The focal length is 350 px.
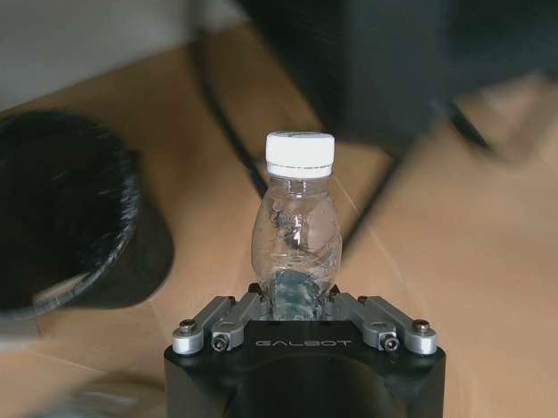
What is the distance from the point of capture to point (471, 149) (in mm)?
763

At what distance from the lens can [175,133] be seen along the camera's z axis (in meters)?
0.764

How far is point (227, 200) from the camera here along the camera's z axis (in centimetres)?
72.8

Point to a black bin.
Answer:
[66, 218]

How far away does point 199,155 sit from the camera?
0.751 m

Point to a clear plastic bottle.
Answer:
[296,218]

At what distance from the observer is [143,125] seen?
77.0cm

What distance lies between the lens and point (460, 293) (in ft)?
2.216

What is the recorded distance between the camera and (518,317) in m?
0.663

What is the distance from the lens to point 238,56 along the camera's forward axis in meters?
0.812

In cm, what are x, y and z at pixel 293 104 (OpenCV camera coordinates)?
(3.2, -23.8, 79.4)

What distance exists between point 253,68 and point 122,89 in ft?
0.982

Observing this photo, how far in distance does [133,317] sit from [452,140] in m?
0.759

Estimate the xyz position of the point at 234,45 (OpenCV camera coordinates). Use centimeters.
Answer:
(-10.5, -38.4, 81.6)
